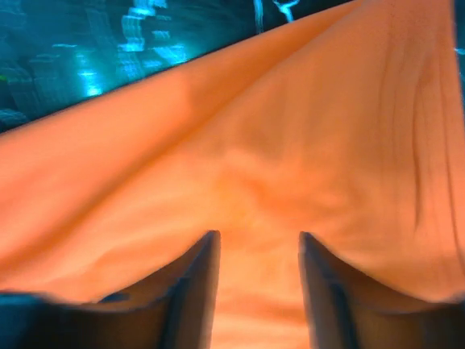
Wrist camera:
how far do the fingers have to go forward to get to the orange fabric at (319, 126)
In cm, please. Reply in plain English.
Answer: Along where the gripper points, the separation between its tips and the orange fabric at (319, 126) is 5.8 centimeters.
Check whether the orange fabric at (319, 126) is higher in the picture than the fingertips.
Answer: Yes.
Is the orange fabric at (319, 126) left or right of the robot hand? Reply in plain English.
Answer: To reach the orange fabric at (319, 126), the hand has to go right.
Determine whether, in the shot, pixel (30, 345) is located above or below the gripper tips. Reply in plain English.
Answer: Pixel (30, 345) appears below the gripper tips in the shot.
